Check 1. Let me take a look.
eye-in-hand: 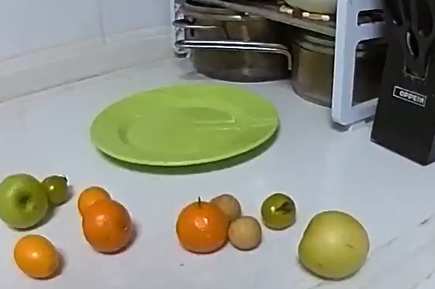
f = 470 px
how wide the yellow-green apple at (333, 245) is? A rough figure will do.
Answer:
0.05 m
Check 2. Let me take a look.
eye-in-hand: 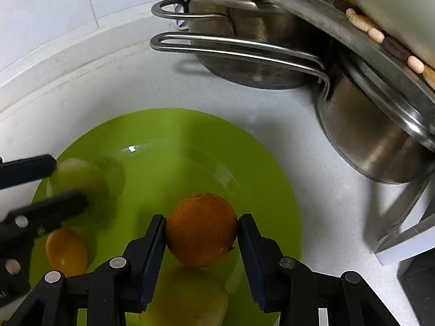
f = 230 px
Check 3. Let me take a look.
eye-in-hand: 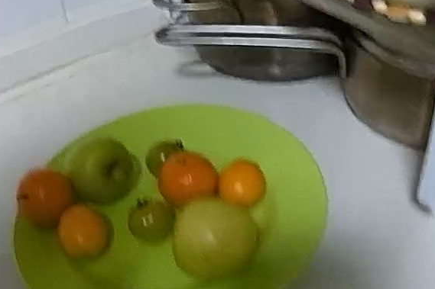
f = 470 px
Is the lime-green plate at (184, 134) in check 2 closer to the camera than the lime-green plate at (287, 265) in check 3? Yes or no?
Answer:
yes
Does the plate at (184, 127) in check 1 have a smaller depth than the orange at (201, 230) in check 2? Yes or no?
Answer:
no
